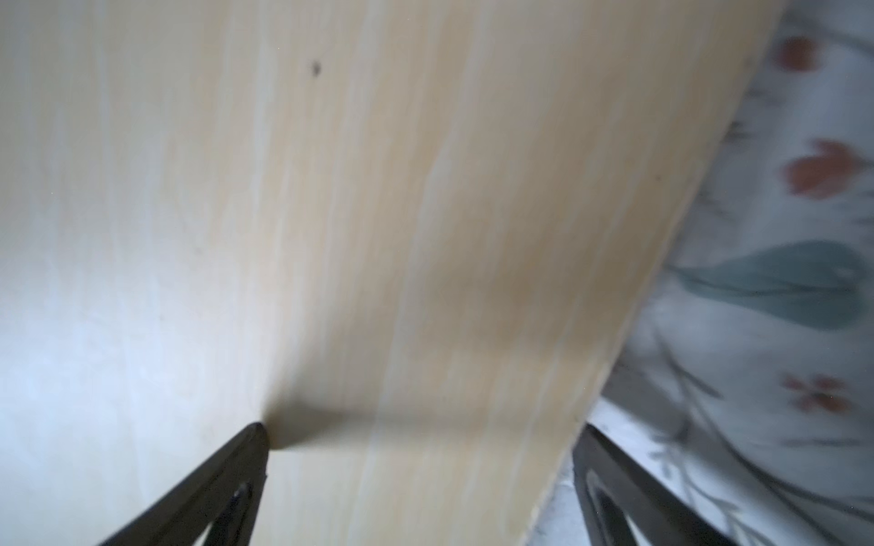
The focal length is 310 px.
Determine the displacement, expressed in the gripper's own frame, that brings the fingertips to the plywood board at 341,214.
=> Move 0.9 inches to the left, 2.5 inches up and 0.5 inches forward.
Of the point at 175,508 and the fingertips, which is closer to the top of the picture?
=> The fingertips are nearer the top of the picture than the point at 175,508.
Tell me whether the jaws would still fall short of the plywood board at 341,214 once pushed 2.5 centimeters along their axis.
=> No
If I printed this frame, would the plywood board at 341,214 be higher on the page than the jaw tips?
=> Yes.
